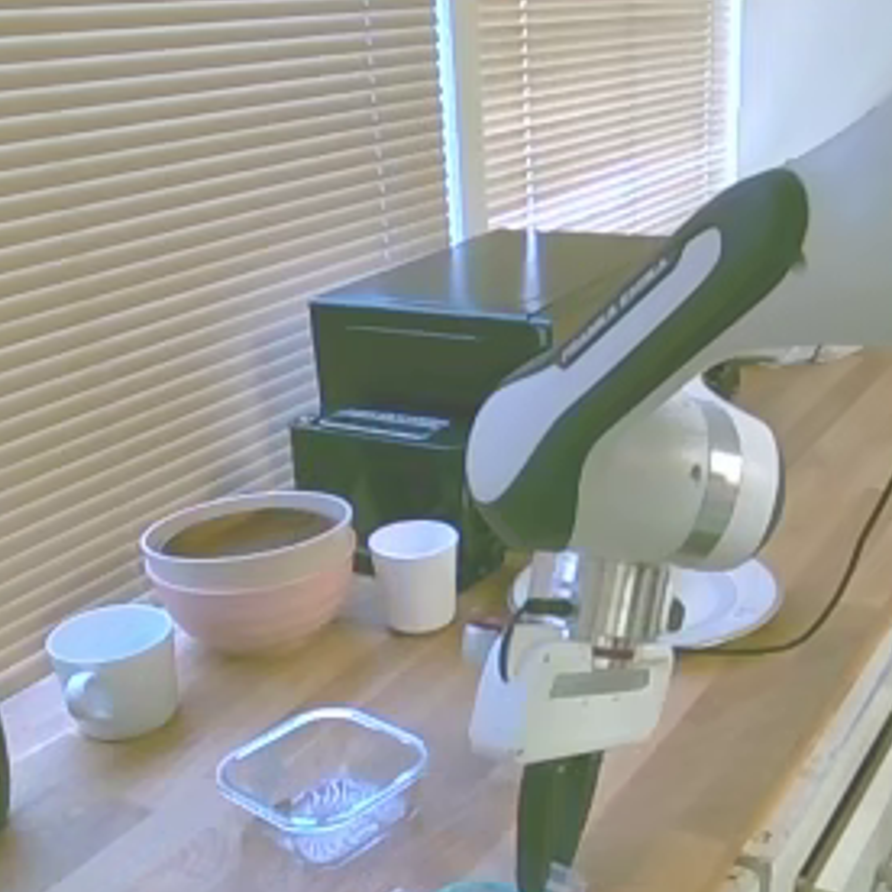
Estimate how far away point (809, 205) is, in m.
0.529
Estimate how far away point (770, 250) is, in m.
0.530
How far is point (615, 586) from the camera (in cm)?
77.6
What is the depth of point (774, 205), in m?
0.531
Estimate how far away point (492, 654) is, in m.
0.750
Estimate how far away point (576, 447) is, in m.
0.633
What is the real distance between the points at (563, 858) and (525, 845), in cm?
4.1
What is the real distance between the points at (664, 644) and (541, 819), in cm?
14.8
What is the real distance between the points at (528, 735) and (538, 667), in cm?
4.1
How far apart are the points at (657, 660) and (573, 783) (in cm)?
10.6
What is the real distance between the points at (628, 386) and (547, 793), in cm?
30.2
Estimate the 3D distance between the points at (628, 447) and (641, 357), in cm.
8.3
